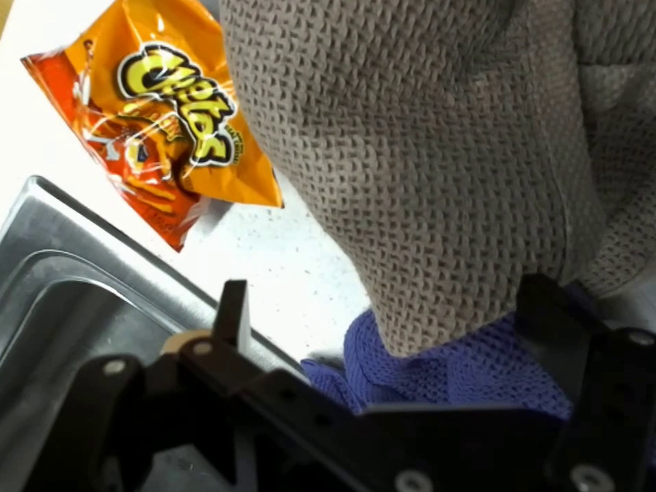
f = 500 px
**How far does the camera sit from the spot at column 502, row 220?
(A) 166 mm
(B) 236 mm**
A

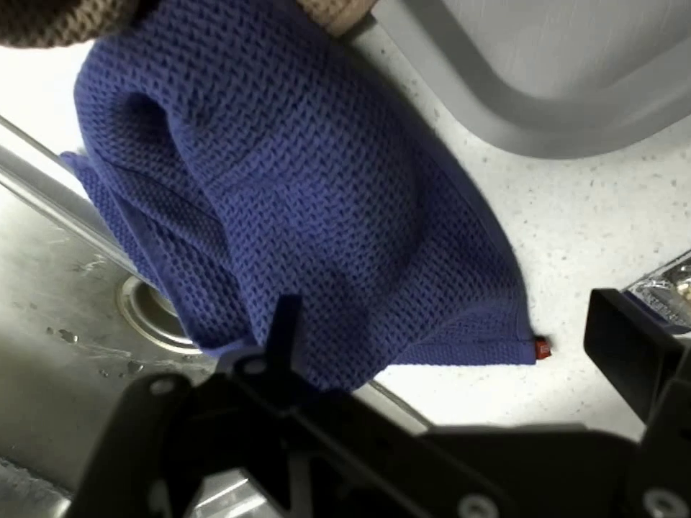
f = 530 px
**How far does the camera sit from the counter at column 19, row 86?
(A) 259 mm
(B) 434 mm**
A

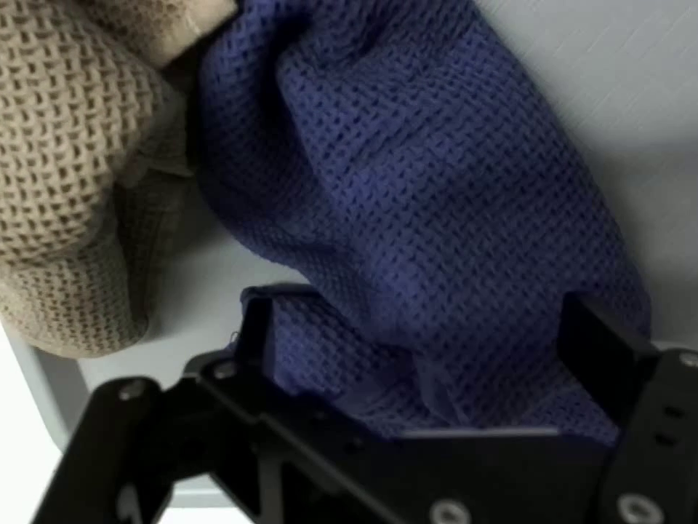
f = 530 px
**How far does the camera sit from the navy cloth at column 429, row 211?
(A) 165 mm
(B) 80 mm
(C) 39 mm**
A

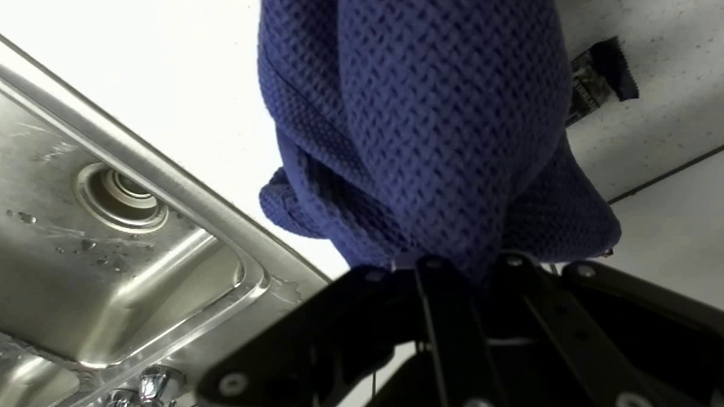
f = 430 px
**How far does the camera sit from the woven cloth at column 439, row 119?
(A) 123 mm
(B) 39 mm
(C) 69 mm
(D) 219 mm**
A

